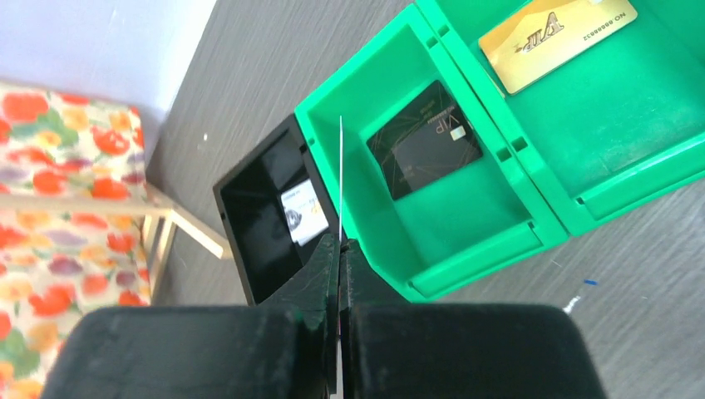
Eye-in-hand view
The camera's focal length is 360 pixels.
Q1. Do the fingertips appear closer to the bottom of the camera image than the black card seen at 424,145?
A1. Yes

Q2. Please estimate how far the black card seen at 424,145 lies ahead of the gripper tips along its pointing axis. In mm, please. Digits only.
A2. 153

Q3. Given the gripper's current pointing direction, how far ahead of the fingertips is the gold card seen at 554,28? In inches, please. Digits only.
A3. 6.8

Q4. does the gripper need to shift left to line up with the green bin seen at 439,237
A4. No

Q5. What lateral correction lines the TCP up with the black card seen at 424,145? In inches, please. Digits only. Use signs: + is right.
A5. +2.7

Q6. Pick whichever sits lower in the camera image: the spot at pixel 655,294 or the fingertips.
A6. The spot at pixel 655,294

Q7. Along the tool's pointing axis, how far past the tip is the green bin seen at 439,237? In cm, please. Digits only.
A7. 8.8

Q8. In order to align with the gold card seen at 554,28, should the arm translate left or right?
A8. right

